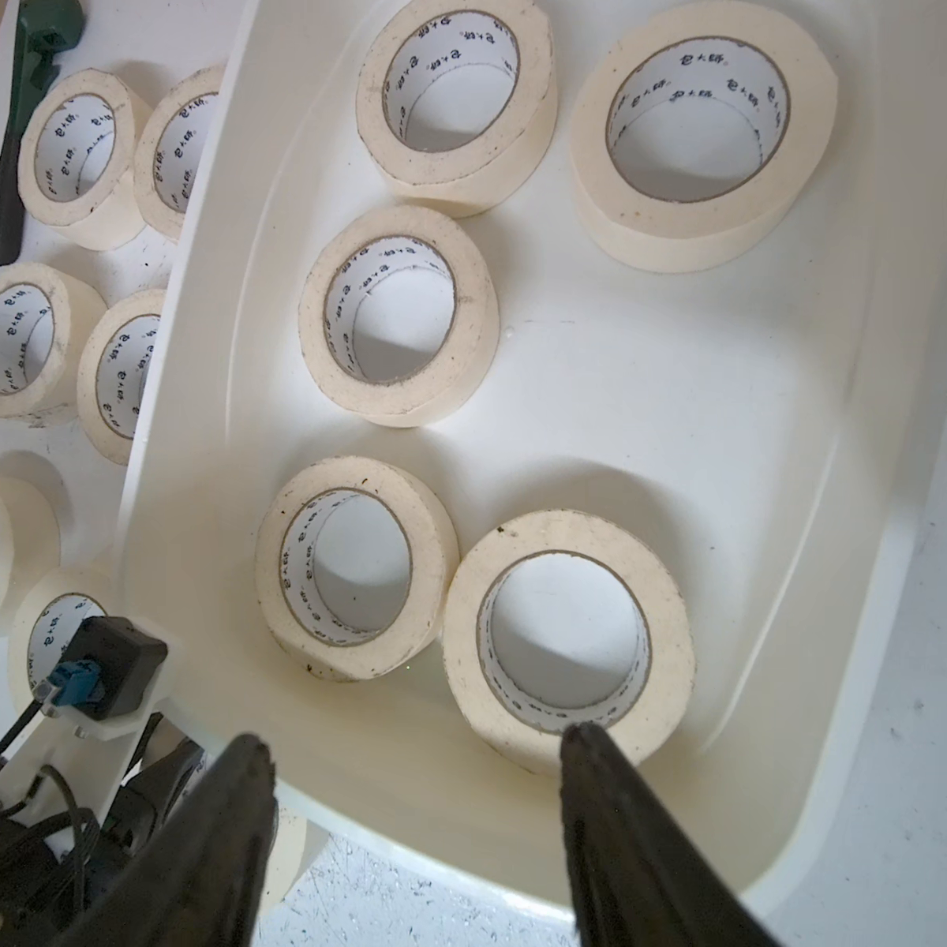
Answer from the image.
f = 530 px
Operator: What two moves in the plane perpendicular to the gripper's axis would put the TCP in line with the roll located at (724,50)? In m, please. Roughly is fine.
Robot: 0.16m right and 0.14m up.
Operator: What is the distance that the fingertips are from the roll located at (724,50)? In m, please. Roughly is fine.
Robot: Around 0.34m.
